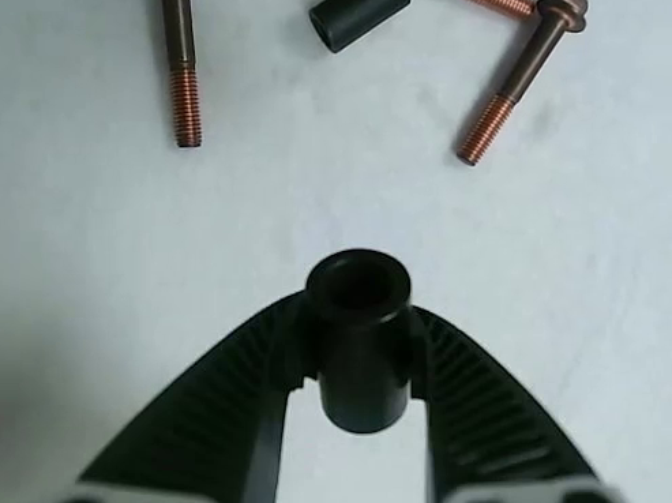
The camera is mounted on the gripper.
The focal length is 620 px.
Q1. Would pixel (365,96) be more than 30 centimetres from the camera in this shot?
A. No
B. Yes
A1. A

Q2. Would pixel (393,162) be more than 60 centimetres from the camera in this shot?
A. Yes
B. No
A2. B

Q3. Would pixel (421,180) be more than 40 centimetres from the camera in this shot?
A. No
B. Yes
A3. A

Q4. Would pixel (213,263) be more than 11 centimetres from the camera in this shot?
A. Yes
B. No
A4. A

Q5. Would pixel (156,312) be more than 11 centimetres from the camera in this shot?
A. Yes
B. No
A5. A

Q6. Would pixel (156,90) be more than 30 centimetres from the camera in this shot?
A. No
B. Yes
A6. A

